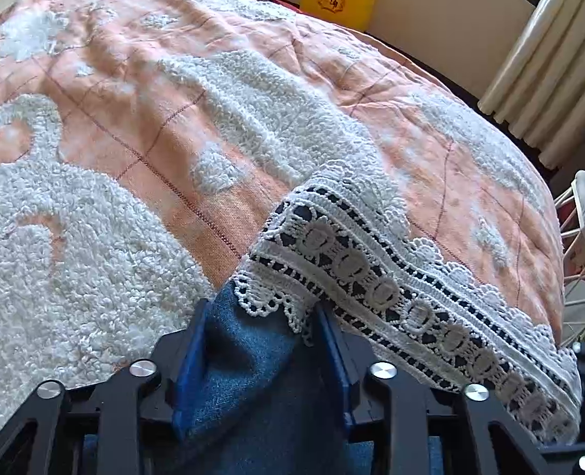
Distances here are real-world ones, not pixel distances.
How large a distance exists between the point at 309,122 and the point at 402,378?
14.6 cm

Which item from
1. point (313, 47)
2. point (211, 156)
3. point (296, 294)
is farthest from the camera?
point (313, 47)

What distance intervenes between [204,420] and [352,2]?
4.695 feet

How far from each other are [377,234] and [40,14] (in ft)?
1.474

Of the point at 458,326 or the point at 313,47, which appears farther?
the point at 313,47

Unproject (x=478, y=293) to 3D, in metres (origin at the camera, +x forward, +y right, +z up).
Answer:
(0.125, 0.084, -0.025)

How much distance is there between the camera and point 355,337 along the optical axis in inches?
3.70

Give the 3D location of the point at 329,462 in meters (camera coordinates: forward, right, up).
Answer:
(0.088, 0.014, -0.076)

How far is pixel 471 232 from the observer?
0.171 metres

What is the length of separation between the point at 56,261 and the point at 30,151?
83 millimetres

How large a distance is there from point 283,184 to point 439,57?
1391mm

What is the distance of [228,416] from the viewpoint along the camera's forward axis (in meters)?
0.086

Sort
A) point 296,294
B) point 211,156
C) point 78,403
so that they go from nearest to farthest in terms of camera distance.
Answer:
point 78,403
point 296,294
point 211,156

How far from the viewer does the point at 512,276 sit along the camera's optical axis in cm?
16.6

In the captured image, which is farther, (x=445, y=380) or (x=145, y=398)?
(x=445, y=380)

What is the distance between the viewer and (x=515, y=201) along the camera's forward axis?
0.667ft

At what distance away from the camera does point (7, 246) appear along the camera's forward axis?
0.340 ft

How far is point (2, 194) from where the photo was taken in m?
0.115

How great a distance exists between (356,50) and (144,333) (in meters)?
0.274

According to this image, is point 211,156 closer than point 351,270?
No

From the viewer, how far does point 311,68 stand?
0.694 ft

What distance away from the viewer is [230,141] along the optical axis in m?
0.151

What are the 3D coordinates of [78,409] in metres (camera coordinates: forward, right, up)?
(0.057, -0.051, -0.043)
